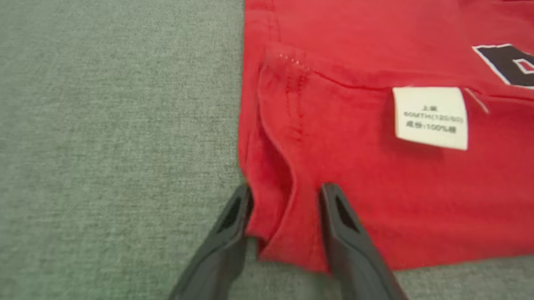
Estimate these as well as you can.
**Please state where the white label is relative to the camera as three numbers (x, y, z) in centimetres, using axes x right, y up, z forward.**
[5.7, 2.0, 10.8]

